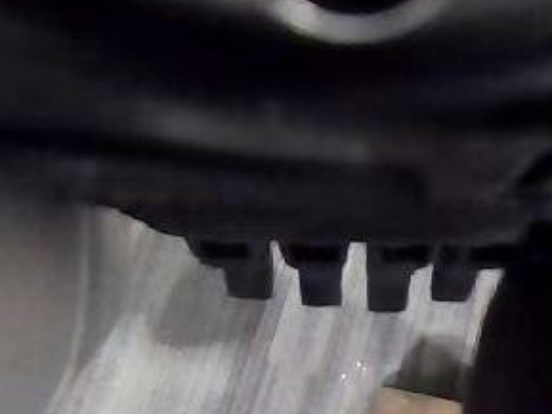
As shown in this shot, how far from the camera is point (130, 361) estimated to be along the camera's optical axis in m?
0.64

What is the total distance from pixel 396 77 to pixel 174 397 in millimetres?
658

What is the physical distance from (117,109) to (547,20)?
0.04 m

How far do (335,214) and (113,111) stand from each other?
32mm

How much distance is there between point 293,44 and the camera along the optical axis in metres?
0.06

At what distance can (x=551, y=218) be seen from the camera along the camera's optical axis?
6.1 cm

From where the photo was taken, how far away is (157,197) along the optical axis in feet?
0.25

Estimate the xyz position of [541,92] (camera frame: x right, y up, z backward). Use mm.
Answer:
(25, 11, -53)

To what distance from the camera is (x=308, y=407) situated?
2.372 ft

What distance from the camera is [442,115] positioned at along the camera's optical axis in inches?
2.23

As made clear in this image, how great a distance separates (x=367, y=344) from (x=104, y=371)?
34.2 centimetres

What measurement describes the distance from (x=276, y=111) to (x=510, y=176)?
0.084 feet

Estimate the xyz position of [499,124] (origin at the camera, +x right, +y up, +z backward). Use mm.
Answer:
(22, 8, -56)

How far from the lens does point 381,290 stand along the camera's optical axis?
5.05 inches

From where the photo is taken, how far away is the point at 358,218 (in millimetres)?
81

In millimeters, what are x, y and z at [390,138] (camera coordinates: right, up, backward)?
(12, 7, -60)

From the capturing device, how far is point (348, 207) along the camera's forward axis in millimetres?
77
